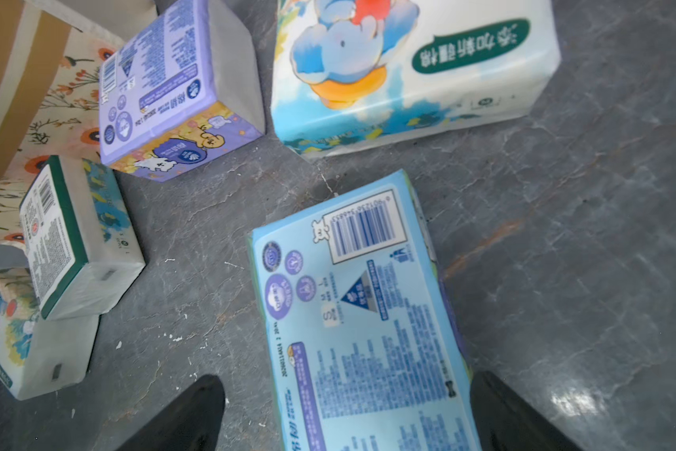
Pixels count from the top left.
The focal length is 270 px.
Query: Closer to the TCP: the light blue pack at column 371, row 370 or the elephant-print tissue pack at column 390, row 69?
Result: The light blue pack.
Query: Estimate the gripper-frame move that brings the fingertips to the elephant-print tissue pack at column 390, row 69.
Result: Right by 2.0 cm; up by 9.7 cm; forward by 8.8 cm.
